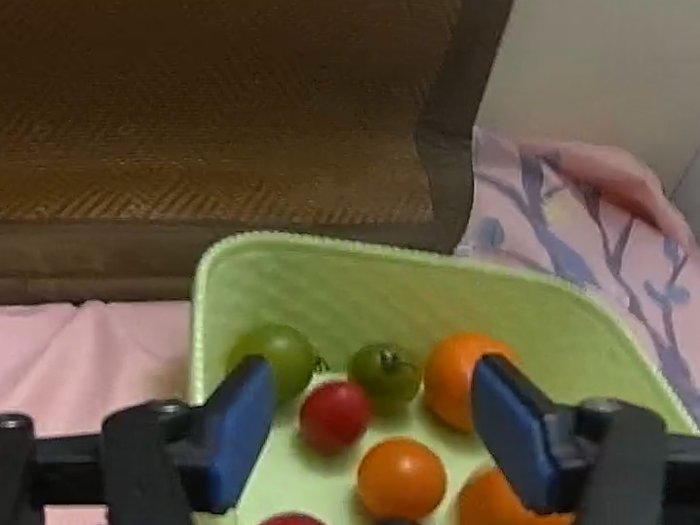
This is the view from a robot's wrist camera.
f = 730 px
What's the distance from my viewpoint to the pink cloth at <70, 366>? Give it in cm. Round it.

Approx. 22 centimeters

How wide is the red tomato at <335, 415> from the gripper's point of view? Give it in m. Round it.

Approx. 0.03 meters

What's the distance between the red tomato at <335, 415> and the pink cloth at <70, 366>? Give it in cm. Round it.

Approx. 9 centimeters

